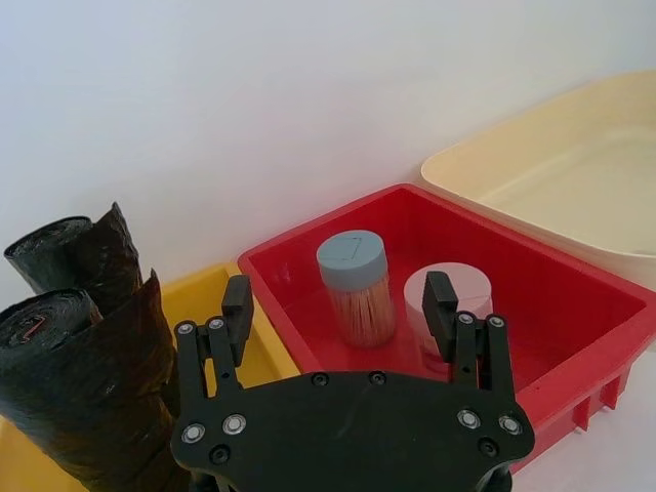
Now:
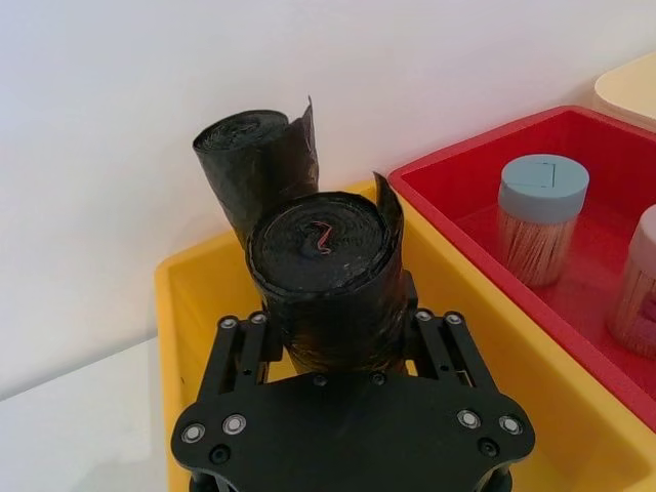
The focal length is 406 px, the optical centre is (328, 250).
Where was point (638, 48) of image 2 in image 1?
[459, 134]
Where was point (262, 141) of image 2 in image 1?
[56, 246]
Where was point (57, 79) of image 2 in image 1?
out of view
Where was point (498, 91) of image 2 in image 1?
[338, 177]
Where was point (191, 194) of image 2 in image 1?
hidden
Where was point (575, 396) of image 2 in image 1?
hidden
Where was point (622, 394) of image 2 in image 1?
hidden
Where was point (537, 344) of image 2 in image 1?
hidden
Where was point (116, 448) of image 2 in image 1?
out of view
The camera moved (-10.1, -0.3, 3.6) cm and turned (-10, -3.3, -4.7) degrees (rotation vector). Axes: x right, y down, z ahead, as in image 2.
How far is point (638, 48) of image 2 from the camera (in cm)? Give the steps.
Match in image 1: (459, 134)
Lens distortion: small
Corrected for the turn = (459, 134) rotated by (10, 3.3, 4.7) degrees = (508, 62)
Shift in x = 508 - 638 = -130 px
Pixels from centre = 508 - 328 = 180 px
Depth = (focal length * move right - pixels from centre * move ahead) / shift = (406 * (-10.1) - 180 * 3.6) / (-130) = (-4100.6 - 648) / (-130) = -4748.6 / (-130) = 36.5 cm
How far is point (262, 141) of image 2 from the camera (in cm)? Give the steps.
Match in image 1: (56, 246)
Lens distortion: small
Corrected for the turn = (56, 246) rotated by (10, 3.3, 4.7) degrees = (87, 155)
Shift in x = 87 - 262 = -175 px
Pixels from centre = 87 - 328 = -241 px
Depth = (focal length * move right - pixels from centre * move ahead) / shift = (406 * (-10.1) - (-241) * 3.6) / (-175) = (-4100.6 - (-867.6)) / (-175) = -3233 / (-175) = 18.5 cm
